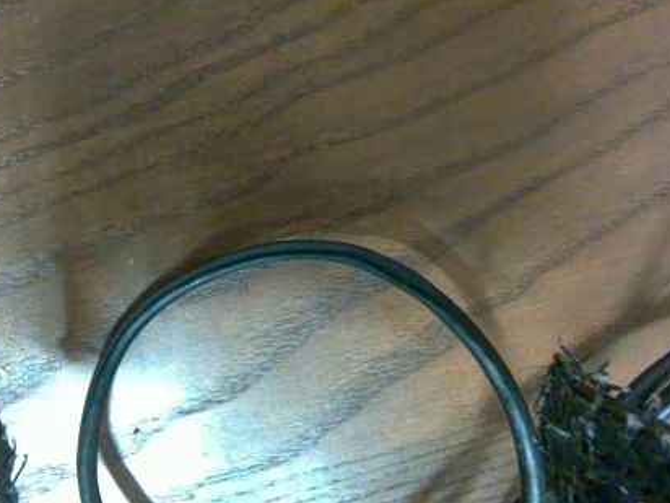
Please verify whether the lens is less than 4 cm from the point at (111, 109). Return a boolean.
false
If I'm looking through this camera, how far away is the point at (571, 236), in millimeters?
roughly 131 mm
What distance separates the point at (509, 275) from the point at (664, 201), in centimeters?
roughly 4.0 cm
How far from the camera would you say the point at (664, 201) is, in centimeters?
roughly 13.4 cm
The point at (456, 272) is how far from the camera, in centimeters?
roughly 12.7 cm
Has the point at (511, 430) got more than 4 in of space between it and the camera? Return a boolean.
true
